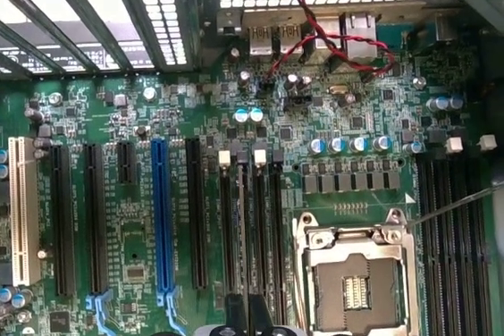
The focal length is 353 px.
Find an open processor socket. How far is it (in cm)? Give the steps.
Pixel: (357, 285)
Edge pixels: (294, 287), (415, 283)
Span in pixels = sqrt((415 - 294)^2 + (287 - 283)^2) = 121 px
True span: about 7.6 cm
Depth = focal length * true span / span in pixels = 353 * 7.6 / 121 = 22.2 cm
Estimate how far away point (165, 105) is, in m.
0.22
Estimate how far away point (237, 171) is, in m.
0.21
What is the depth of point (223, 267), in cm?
21.3
